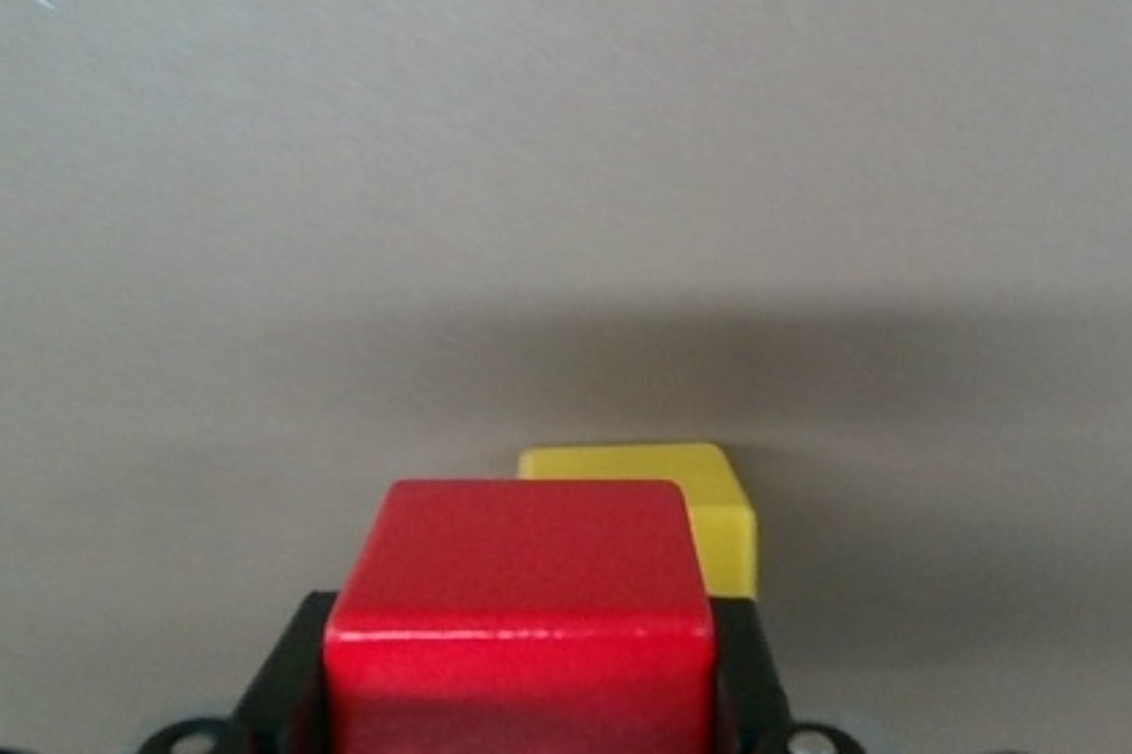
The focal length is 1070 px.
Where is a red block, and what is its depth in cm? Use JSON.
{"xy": [522, 692], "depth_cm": 13.2}
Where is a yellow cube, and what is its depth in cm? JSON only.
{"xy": [722, 530], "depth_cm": 22.6}
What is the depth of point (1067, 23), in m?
0.262
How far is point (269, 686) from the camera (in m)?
0.130
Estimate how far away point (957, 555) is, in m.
0.277
